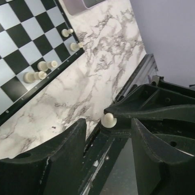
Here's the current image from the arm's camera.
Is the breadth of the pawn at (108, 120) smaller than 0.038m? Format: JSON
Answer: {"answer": true}
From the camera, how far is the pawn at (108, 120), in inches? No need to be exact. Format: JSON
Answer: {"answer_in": 7}
